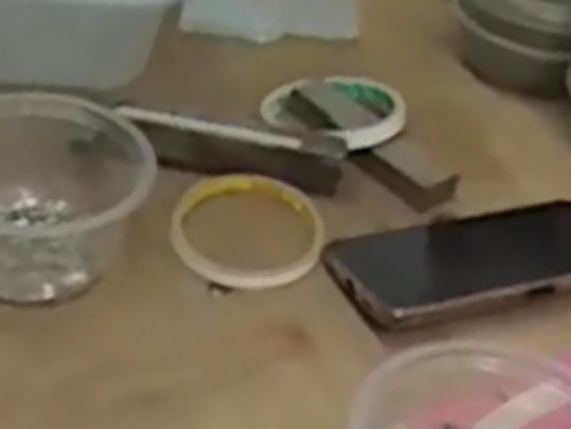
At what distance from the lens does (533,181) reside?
70.7 cm

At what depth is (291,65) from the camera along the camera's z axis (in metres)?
0.806

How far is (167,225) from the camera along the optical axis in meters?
0.643

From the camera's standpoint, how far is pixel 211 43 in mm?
788

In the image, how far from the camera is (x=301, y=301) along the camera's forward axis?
24.24 inches

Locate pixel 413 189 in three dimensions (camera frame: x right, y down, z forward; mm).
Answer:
(71, -14, 682)

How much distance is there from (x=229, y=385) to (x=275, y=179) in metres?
0.147

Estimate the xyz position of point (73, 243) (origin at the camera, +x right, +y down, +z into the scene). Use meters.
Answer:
(-0.103, 0.014, 0.596)

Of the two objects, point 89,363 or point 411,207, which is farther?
point 411,207

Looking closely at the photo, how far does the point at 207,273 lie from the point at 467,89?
24.9cm

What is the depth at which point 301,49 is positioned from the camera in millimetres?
804

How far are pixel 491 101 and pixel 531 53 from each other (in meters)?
0.039

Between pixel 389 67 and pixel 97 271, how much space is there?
11.36 inches

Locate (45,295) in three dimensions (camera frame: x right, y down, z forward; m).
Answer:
(-0.115, 0.039, 0.588)

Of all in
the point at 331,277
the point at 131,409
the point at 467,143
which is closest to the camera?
the point at 131,409

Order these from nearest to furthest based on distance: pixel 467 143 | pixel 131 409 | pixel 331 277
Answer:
pixel 131 409 → pixel 331 277 → pixel 467 143

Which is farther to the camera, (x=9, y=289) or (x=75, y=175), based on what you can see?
(x=75, y=175)

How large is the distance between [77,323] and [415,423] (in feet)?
0.549

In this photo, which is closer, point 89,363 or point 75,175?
point 89,363

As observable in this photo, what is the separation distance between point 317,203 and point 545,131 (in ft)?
0.594

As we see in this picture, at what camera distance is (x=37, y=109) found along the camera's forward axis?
2.004 ft

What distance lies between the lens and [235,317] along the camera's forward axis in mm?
601

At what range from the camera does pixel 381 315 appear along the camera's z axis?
59.5cm
